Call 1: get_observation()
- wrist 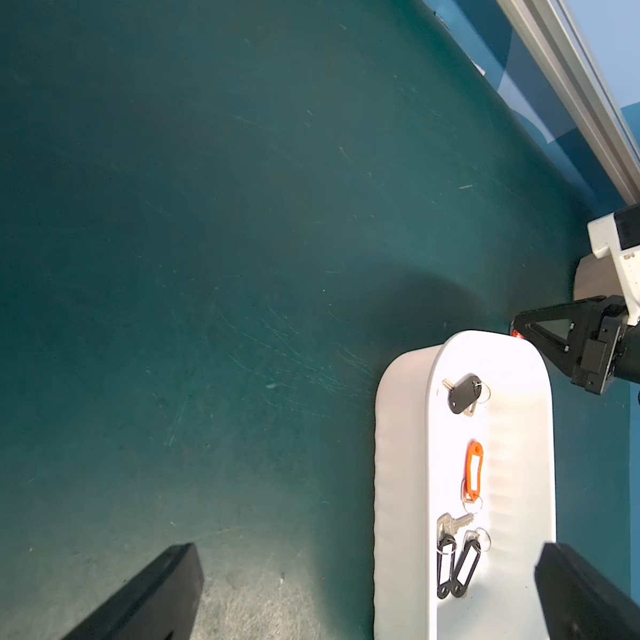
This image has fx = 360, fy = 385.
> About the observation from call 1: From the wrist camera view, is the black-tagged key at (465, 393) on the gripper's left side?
no
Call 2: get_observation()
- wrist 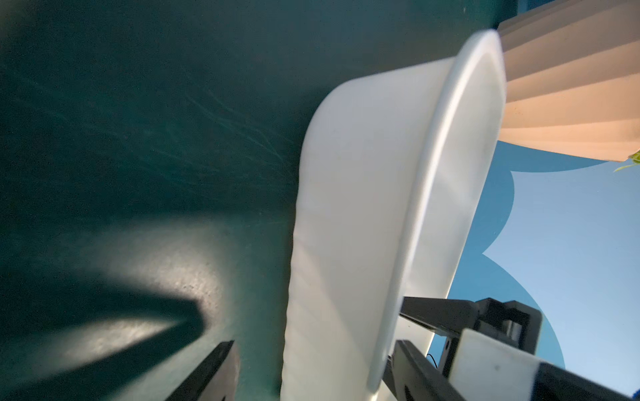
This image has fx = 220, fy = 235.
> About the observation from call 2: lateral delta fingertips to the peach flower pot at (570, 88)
right by 0.287 m
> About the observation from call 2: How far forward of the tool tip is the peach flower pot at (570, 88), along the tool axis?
around 0.221 m
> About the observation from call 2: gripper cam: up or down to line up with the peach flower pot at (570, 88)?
up
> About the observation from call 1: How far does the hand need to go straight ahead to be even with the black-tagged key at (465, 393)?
around 0.199 m
